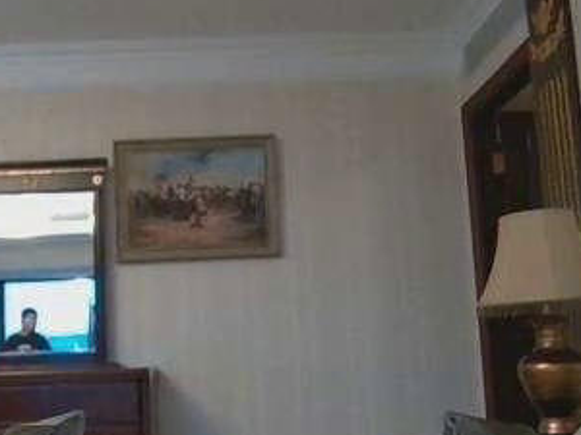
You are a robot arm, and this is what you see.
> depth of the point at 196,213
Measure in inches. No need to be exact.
144
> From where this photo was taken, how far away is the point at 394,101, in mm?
3883
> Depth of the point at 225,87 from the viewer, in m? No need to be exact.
3.80
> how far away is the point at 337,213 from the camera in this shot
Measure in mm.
3743
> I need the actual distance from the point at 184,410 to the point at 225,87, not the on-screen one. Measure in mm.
1594
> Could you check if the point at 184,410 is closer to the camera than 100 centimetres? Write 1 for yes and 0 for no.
0
